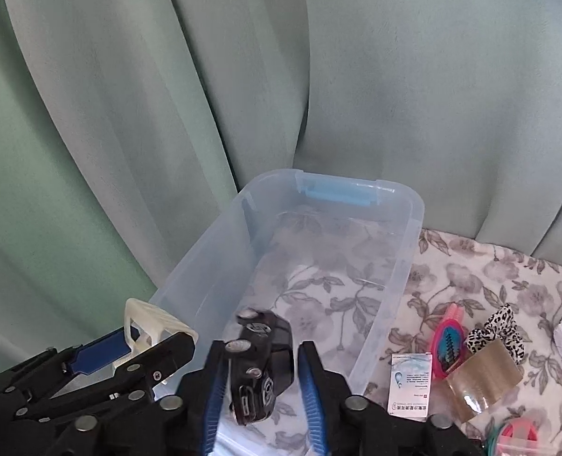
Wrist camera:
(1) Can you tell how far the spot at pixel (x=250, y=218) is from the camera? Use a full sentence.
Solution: The distance from the camera to the spot at pixel (x=250, y=218) is 361 millimeters.
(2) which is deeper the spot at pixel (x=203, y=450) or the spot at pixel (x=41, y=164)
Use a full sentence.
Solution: In this photo, of the spot at pixel (x=203, y=450) and the spot at pixel (x=41, y=164), the more distant one is the spot at pixel (x=41, y=164).
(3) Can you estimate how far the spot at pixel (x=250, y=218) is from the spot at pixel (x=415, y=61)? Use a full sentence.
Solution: The distance separating the spot at pixel (x=415, y=61) and the spot at pixel (x=250, y=218) is roughly 271 millimeters.
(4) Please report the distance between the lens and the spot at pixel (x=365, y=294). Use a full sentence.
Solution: Looking through the camera, the spot at pixel (x=365, y=294) is about 380 millimeters away.
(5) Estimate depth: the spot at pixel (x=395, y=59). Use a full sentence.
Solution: The camera sees the spot at pixel (x=395, y=59) at a depth of 236 millimeters.
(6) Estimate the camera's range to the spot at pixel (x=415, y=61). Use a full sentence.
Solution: In this image, the depth of the spot at pixel (x=415, y=61) is roughly 229 millimeters.
